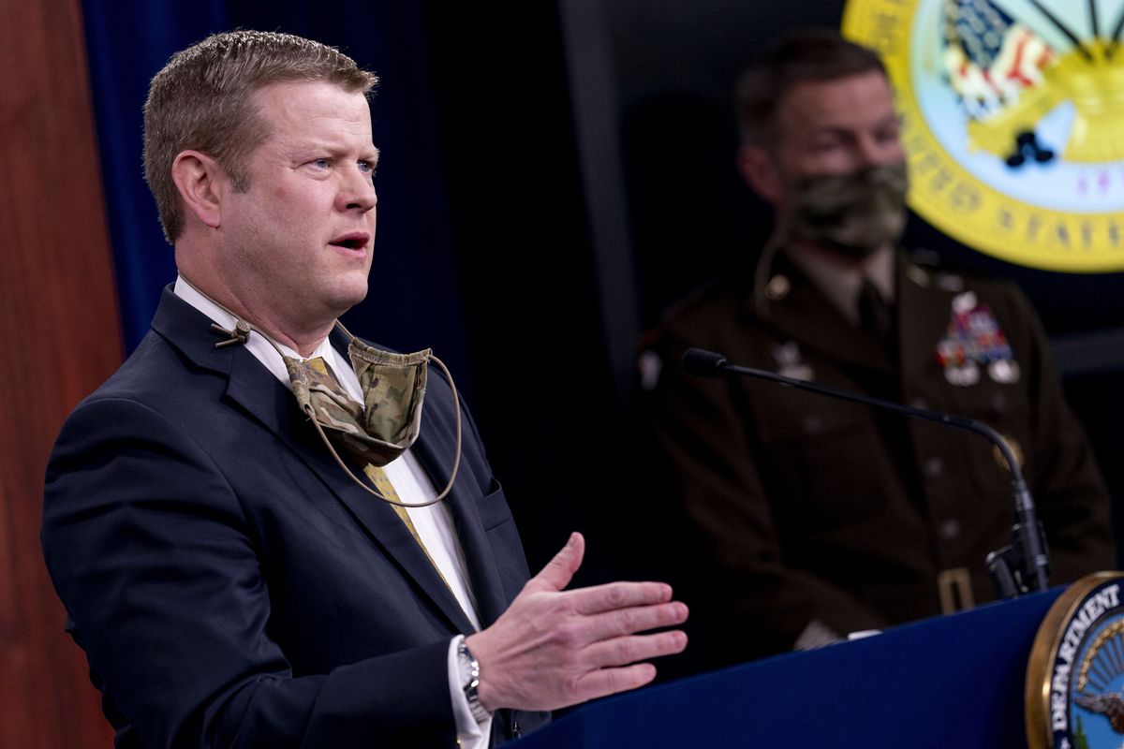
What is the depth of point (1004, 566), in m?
4.392
